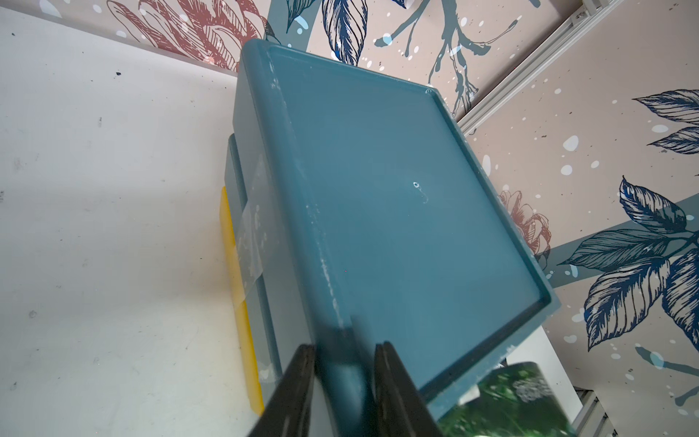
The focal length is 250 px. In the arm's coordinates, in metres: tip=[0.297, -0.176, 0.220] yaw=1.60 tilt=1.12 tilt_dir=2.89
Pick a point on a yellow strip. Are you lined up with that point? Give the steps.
Yellow strip: at (246, 357)
Spot straight below the gripper: (346, 352)
Gap right in the image ≈ -0.001 m
Gap up in the image ≈ 0.012 m (as if seen from straight overhead; perspective puts the point's pixel below the landing spot)
Image right, in the arm's axes = (cos(yaw), sin(yaw)) = (cos(1.60), sin(1.60)) = (-0.029, 1.000)
Image up, in the arm's axes = (-sin(yaw), cos(yaw)) = (-1.000, -0.029)
Move = gap right × image right + gap up × image up = -0.001 × (-0.029, 1.000) + 0.012 × (-1.000, -0.029) = (-0.012, -0.001) m
Goal = tip + move = (0.297, -0.176) + (-0.012, -0.001) = (0.285, -0.177) m
Length of the move = √((-0.012)² + (-0.001)²) = 0.012 m
Lined up (within 0.02 m)? 0.012 < 0.02, so yes
